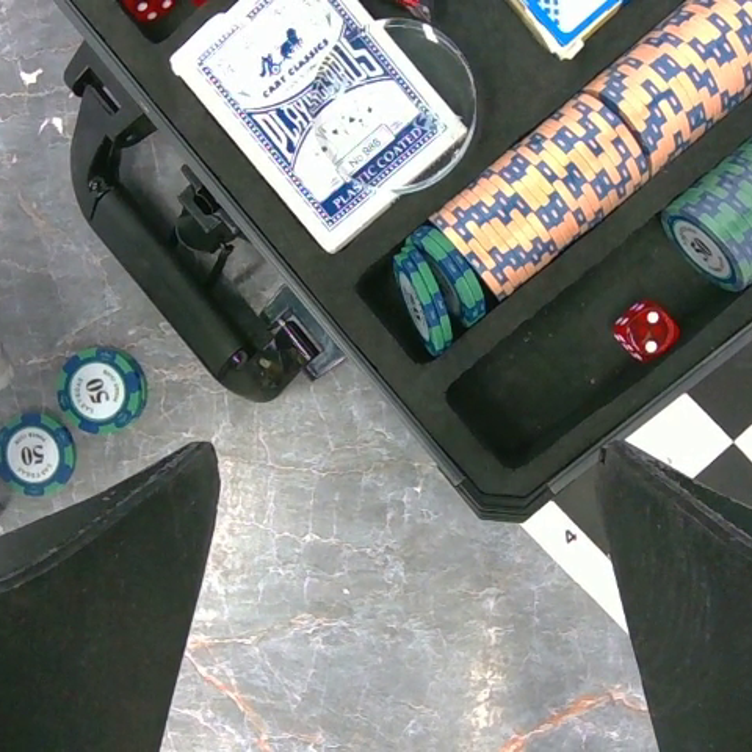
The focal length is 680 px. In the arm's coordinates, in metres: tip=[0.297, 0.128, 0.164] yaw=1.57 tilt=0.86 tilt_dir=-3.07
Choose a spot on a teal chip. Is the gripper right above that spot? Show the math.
Teal chip: pixel (36, 445)
Spot straight below the gripper: (432, 414)
Error right in the picture ~ -0.190 m
Error up in the picture ~ -0.021 m
Picture right, in the arm's axes = (cos(yaw), sin(yaw)) = (cos(1.57), sin(1.57)) = (0.001, 1.000)
Picture up, in the arm's axes = (-sin(yaw), cos(yaw)) = (-1.000, 0.001)
Move = error right * picture right + error up * picture up = -0.190 * (0.001, 1.000) + (-0.021) * (-1.000, 0.001) = (0.021, -0.190) m
New position = tip + move = (0.297, 0.128) + (0.021, -0.190) = (0.318, -0.062) m
Length of the move = sqrt(0.021**2 + (-0.190)**2) = 0.191 m
Lined up (within 0.02 m)? 0.191 >= 0.02, so no
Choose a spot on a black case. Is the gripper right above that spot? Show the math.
Black case: pixel (535, 390)
Spot straight below the gripper: (432, 414)
Error right in the picture ~ 0.040 m
Error up in the picture ~ 0.008 m
Picture right, in the arm's axes = (cos(yaw), sin(yaw)) = (cos(1.57), sin(1.57)) = (0.001, 1.000)
Picture up, in the arm's axes = (-sin(yaw), cos(yaw)) = (-1.000, 0.001)
Move = error right * picture right + error up * picture up = 0.040 * (0.001, 1.000) + 0.008 * (-1.000, 0.001) = (-0.008, 0.040) m
New position = tip + move = (0.297, 0.128) + (-0.008, 0.040) = (0.289, 0.168) m
Length of the move = sqrt((-0.008)**2 + 0.040**2) = 0.041 m
Lined up (within 0.02 m)? 0.041 >= 0.02, so no
